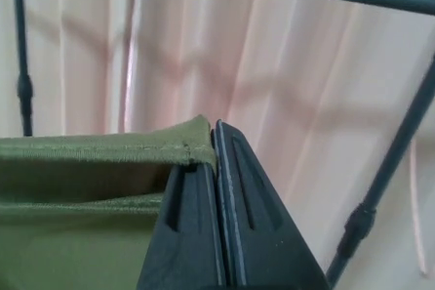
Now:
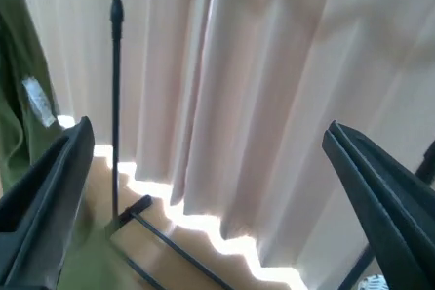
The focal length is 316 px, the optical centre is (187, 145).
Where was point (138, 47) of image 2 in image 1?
[54, 112]
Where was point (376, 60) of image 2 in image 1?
[289, 124]
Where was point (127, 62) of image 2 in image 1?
[42, 127]
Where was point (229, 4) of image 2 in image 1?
[147, 74]
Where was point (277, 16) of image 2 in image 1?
[195, 85]
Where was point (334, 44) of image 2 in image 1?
[250, 110]
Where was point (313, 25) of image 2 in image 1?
[230, 94]
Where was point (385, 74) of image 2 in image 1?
[298, 137]
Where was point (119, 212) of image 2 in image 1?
out of view
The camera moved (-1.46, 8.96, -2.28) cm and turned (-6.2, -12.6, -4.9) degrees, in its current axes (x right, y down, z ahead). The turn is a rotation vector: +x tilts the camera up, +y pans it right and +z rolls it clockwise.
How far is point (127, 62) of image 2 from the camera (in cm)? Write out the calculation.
Same point in image 1: (42, 127)
Lens distortion: small
Corrected for the turn = (42, 127) rotated by (6.2, 12.6, 4.9) degrees = (121, 86)
Shift in y = 86 − 62 = 24 px
Pixels from centre = 86 − 145 = -59 px
Depth = (focal length × move down − pixels from centre × move ahead) / shift = (316 × 8.96 − (-59) × (-2.28)) / 24 = (2831.36 − 134.52) / 24 = 2696.84 / 24 = 112.4 cm
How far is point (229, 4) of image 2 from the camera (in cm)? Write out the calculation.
Same point in image 1: (147, 74)
Lens distortion: small
Corrected for the turn = (147, 74) rotated by (6.2, 12.6, 4.9) degrees = (225, 37)
Shift in y = 37 − 4 = 33 px
Pixels from centre = 37 − 145 = -108 px
Depth = (focal length × move down − pixels from centre × move ahead) / shift = (316 × 8.96 − (-108) × (-2.28)) / 33 = (2831.36 − 246.24) / 33 = 2585.12 / 33 = 78.3 cm
